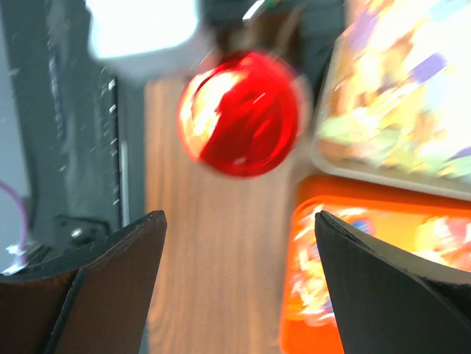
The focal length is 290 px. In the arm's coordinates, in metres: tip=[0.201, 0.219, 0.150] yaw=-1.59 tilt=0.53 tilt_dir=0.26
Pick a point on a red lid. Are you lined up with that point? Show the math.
Red lid: at (239, 112)
Where the gripper would land: (263, 148)
Gap right in the image ≈ -0.002 m
Gap up in the image ≈ 0.051 m
Image right, in the arm's axes = (cos(yaw), sin(yaw)) = (cos(-1.59), sin(-1.59)) = (-0.019, -1.000)
Image up, in the arm's axes = (-sin(yaw), cos(yaw)) = (1.000, -0.019)
Move = gap right × image right + gap up × image up = -0.002 × (-0.019, -1.000) + 0.051 × (1.000, -0.019) = (0.051, 0.001) m
New position = tip + move = (0.201, 0.219) + (0.051, 0.001) = (0.252, 0.220) m
Length of the move = √(0.051² + 0.001²) = 0.051 m
Lined up (within 0.02 m)? 0.051 ≥ 0.02, so no
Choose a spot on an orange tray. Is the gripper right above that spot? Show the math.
Orange tray: at (299, 338)
Where the gripper would land: (263, 148)
Gap right in the image ≈ 0.049 m
Gap up in the image ≈ -0.208 m
Image right, in the arm's axes = (cos(yaw), sin(yaw)) = (cos(-1.59), sin(-1.59)) = (-0.019, -1.000)
Image up, in the arm's axes = (-sin(yaw), cos(yaw)) = (1.000, -0.019)
Move = gap right × image right + gap up × image up = 0.049 × (-0.019, -1.000) + (-0.208) × (1.000, -0.019) = (-0.209, -0.045) m
New position = tip + move = (0.201, 0.219) + (-0.209, -0.045) = (-0.008, 0.174) m
Length of the move = √((-0.209)² + (-0.045)²) = 0.214 m
Lined up (within 0.02 m)? 0.214 ≥ 0.02, so no
